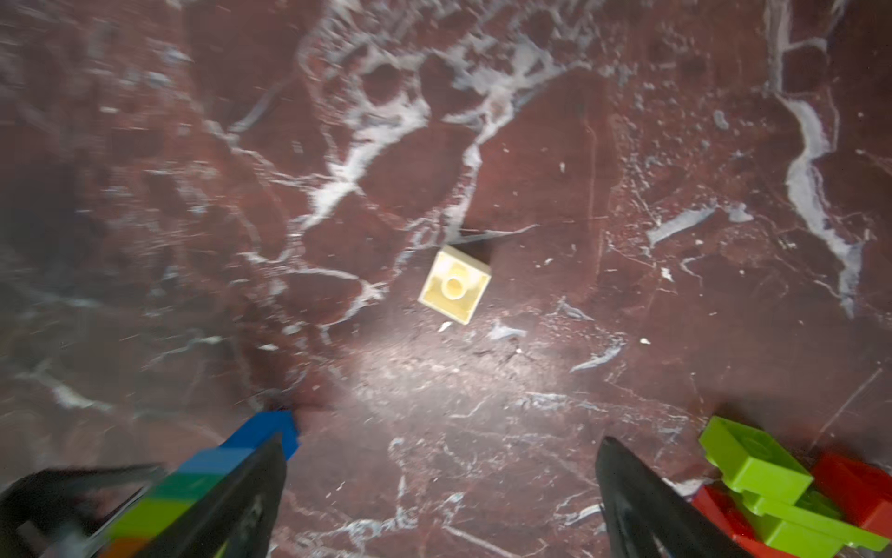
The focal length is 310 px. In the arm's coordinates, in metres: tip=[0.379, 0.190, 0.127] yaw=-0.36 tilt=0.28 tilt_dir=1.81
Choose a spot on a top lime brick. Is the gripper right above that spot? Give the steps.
Top lime brick: pixel (757, 466)
Spot straight below the gripper: (466, 328)
Error right in the picture ≈ 0.157 m
Error up in the picture ≈ -0.059 m
Picture right, in the arm's axes = (cos(yaw), sin(yaw)) = (cos(-0.36), sin(-0.36)) = (0.936, -0.352)
Picture up, in the arm's axes = (-sin(yaw), cos(yaw)) = (0.352, 0.936)
Move = error right × picture right + error up × picture up = 0.157 × (0.936, -0.352) + (-0.059) × (0.352, 0.936) = (0.126, -0.110) m
Goal = tip + move = (0.379, 0.190) + (0.126, -0.110) = (0.505, 0.080) m
Length of the move = √(0.126² + (-0.110)²) = 0.167 m
Lined up (within 0.02 m)? 0.167 ≥ 0.02, so no
